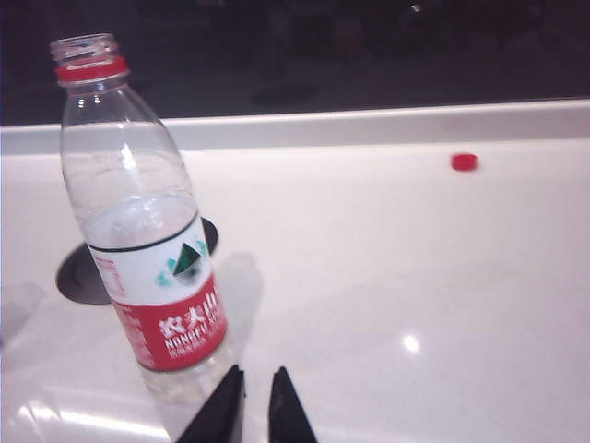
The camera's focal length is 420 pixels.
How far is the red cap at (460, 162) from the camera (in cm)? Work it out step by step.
True span ~ 3.6 cm
Edges: (450, 162), (478, 162)
Span in the image = 478 - 450 = 28 px
Depth = focal length * true span / span in the image = 420 * 3.6 / 28 = 54.0 cm
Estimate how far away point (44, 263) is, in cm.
46.5
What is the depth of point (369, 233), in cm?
45.2
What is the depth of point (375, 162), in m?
0.62
